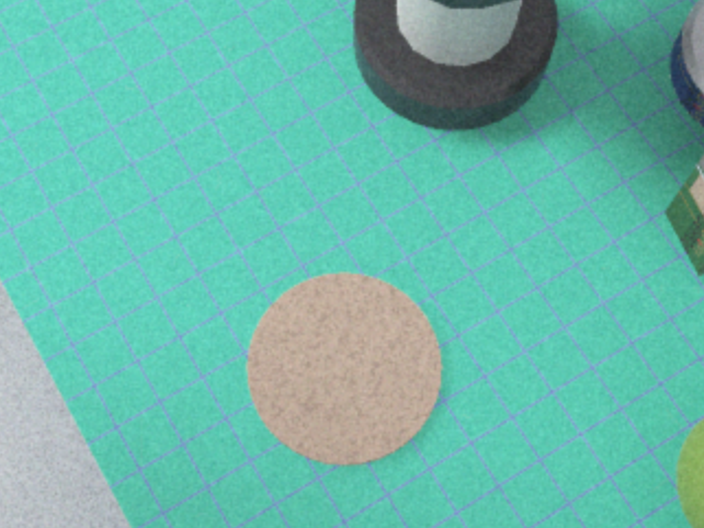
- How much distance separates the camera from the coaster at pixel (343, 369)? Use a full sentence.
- The distance between the lens and the coaster at pixel (343, 369) is 61.3 cm.
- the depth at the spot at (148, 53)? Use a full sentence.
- The estimated depth of the spot at (148, 53) from the camera is 66.9 cm.
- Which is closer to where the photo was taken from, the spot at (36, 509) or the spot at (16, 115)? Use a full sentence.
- Between the spot at (36, 509) and the spot at (16, 115), the one that comes first in depth is the spot at (16, 115).
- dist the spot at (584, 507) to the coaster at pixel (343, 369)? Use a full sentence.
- Going straight from the spot at (584, 507) to the coaster at pixel (343, 369) covers 13.0 cm.
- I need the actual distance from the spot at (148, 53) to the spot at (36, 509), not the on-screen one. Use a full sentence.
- The straight-line distance between the spot at (148, 53) and the spot at (36, 509) is 73.5 cm.
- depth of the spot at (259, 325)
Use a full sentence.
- From where the picture was taken, the spot at (259, 325) is about 61.9 cm away.
